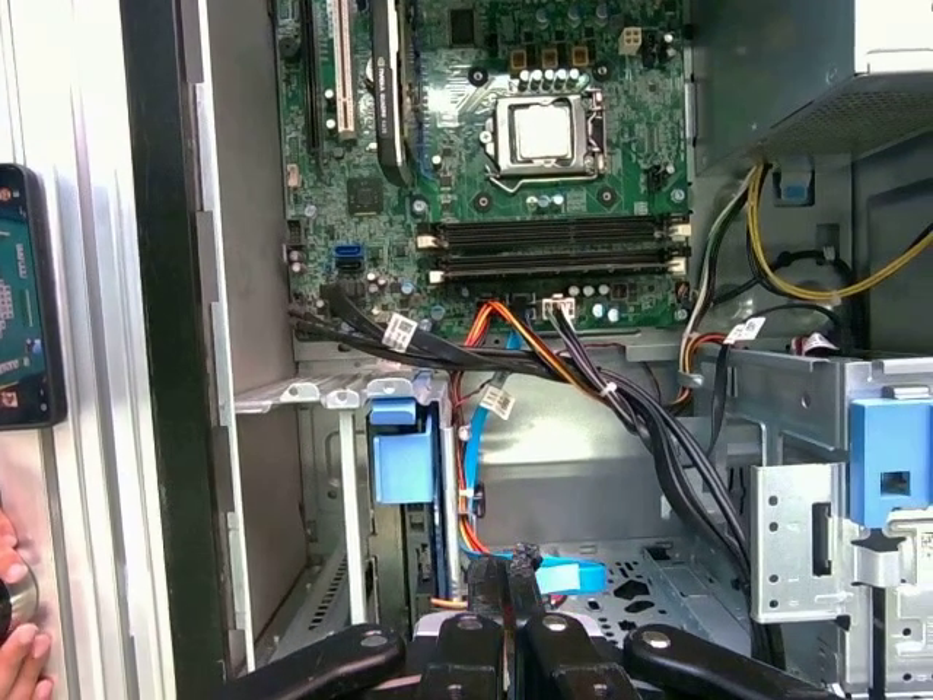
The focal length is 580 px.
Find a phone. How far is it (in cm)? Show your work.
Pixel: (31, 343)
Edge pixels: (33, 174), (33, 426)
Apparent size = 426 - 174 = 252 px
Actual size ≈ 16.0 cm
Depth = focal length * actual size / apparent size = 580 * 16.0 / 252 = 36.8 cm
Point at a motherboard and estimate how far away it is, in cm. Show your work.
Pixel: (484, 149)
Edge pixels: (285, 169), (687, 169)
Apparent size = 687 - 285 = 402 px
Actual size ≈ 24.4 cm
Depth = focal length * actual size / apparent size = 580 * 24.4 / 402 = 35.2 cm
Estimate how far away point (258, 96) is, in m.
0.313
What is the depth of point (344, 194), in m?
0.350
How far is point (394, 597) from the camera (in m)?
0.227
